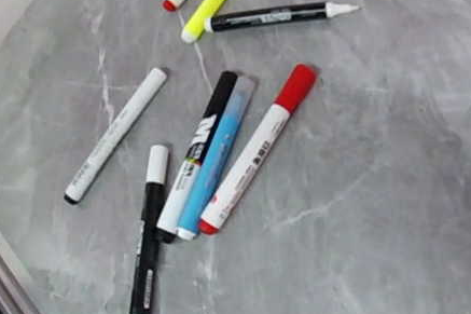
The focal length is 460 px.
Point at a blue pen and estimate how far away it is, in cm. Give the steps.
Pixel: (229, 125)
Opposite edges: (183, 239), (249, 79)
Size in the image = √((249 - 183)² + (239 - 79)²) = 173 px
Physical size ≈ 13.5 cm
Distance from the camera = focal length · physical size / size in the image = 460 · 13.5 / 173 = 35.9 cm
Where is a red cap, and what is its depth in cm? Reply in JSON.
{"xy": [304, 78], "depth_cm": 34.0}
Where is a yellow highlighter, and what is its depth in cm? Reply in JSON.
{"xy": [208, 8], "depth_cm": 40.8}
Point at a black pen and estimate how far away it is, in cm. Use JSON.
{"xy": [321, 10], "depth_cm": 36.5}
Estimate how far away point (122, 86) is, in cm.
42.9
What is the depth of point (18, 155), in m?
0.46
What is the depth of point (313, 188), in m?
0.32
